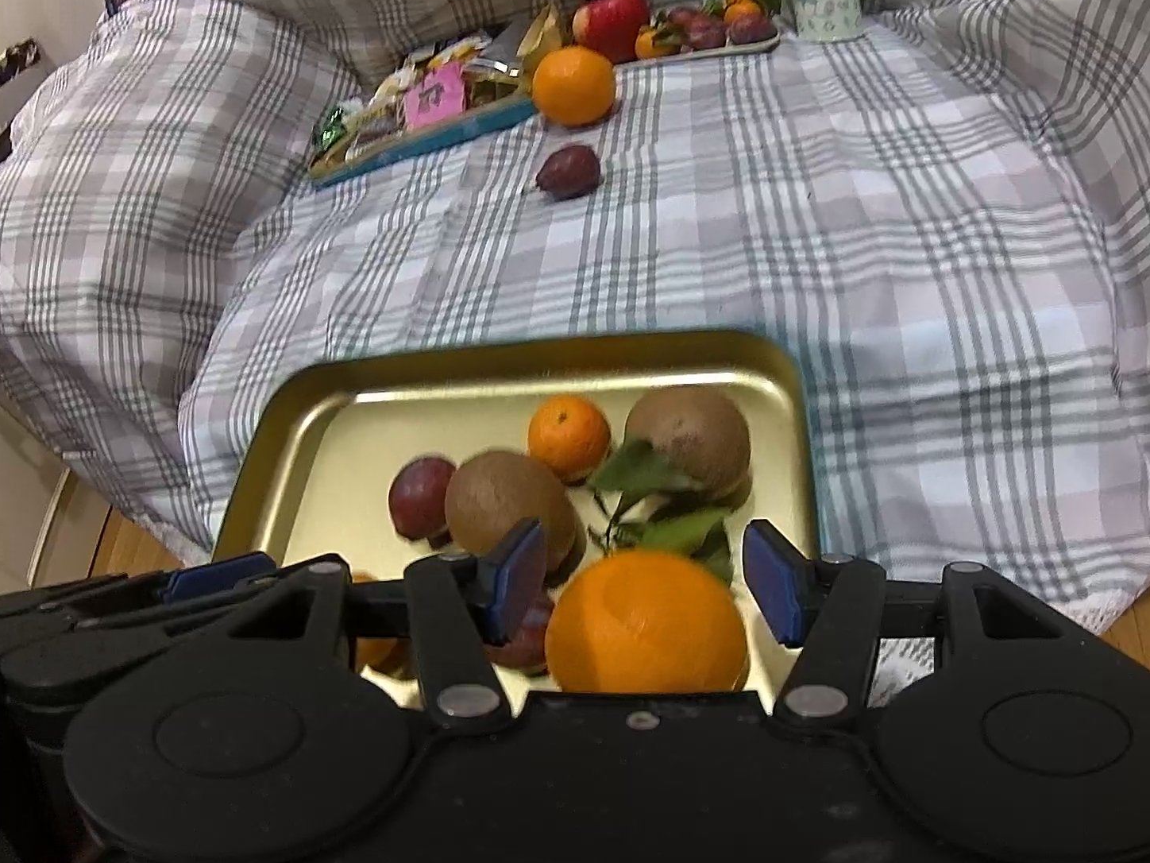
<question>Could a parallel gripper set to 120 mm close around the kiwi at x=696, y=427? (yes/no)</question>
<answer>Yes.</answer>
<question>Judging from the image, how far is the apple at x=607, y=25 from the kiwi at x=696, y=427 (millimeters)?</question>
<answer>The kiwi at x=696, y=427 lies at a distance from the apple at x=607, y=25 of about 428 mm.</answer>
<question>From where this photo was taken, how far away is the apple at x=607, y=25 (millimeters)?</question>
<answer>Measured from the camera, the apple at x=607, y=25 is 476 mm away.</answer>
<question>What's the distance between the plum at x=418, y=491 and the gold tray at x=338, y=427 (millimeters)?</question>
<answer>Measured in 3D, the distance from the plum at x=418, y=491 to the gold tray at x=338, y=427 is 115 mm.</answer>
